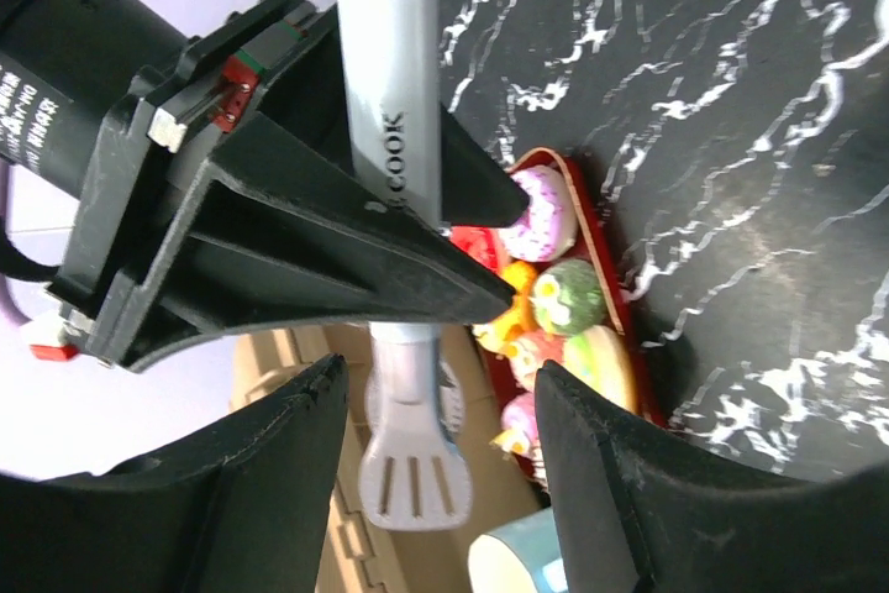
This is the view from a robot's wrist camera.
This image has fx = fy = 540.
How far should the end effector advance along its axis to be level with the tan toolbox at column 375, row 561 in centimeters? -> 1.3 cm
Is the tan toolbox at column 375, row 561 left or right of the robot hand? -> Left
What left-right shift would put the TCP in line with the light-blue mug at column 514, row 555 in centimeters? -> Right: 4.2 cm
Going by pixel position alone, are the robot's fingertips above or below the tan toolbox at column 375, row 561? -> Above
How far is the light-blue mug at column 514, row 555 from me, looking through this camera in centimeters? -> 32.0 cm
